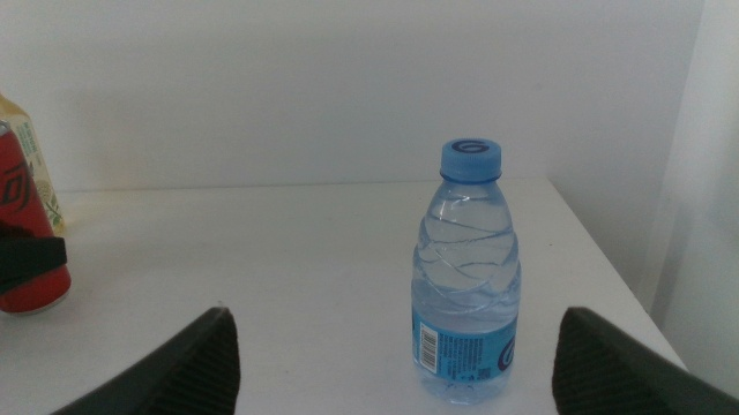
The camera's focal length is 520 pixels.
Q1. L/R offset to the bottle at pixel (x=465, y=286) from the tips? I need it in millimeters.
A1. Right by 44 mm

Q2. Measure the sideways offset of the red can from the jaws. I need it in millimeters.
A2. Left by 278 mm

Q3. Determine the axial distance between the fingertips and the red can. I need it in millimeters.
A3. 271 mm

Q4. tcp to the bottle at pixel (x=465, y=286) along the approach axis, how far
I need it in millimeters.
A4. 149 mm

